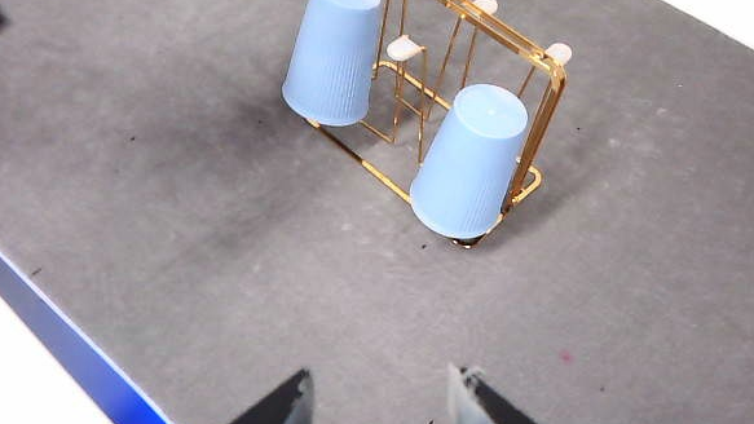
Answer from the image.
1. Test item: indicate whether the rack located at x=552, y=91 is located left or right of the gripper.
right
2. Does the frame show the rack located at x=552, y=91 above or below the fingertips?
above
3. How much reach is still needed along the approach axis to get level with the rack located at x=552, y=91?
around 33.0 centimeters
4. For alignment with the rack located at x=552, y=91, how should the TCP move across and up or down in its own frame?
right 11.8 centimeters, up 4.0 centimeters
